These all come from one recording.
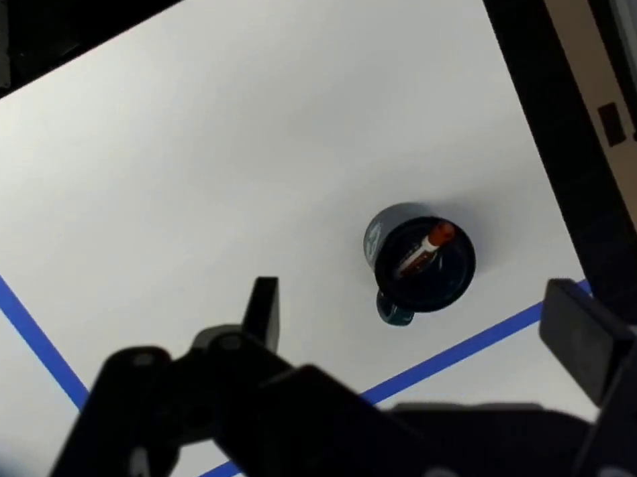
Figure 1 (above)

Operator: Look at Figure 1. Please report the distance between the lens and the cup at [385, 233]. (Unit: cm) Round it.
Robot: 50 cm
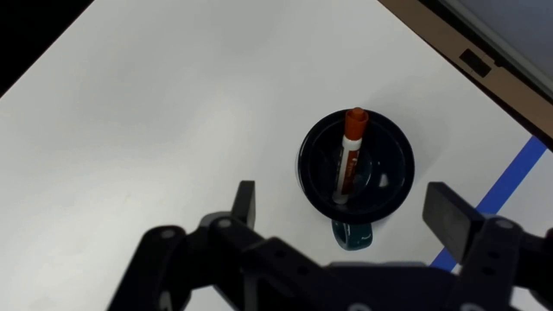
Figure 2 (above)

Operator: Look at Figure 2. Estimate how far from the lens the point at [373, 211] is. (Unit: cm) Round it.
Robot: 28 cm
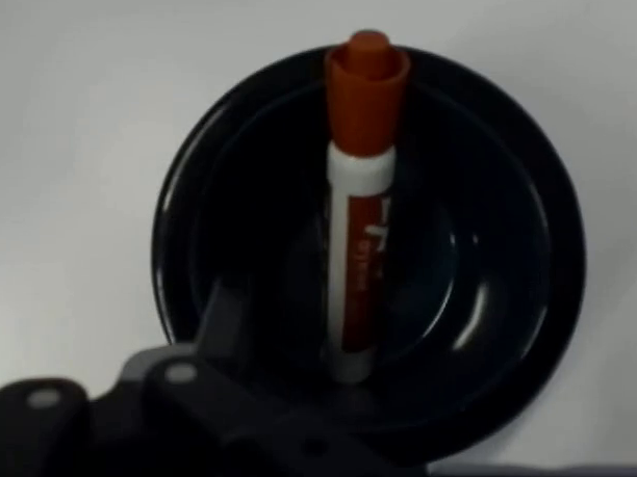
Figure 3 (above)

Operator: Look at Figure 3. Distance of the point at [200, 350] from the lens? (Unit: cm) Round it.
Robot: 13 cm
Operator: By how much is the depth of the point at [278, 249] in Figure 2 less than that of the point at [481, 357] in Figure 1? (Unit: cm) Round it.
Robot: 55 cm
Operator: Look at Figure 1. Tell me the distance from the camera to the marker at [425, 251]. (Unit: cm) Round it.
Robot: 50 cm
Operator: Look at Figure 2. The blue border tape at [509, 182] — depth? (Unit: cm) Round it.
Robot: 38 cm
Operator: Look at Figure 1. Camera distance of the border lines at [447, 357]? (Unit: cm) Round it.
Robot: 63 cm
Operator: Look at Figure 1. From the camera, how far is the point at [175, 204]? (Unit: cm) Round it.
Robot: 55 cm
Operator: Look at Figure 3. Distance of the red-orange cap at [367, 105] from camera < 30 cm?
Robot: yes
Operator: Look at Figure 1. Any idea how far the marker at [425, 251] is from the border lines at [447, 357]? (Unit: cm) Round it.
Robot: 20 cm
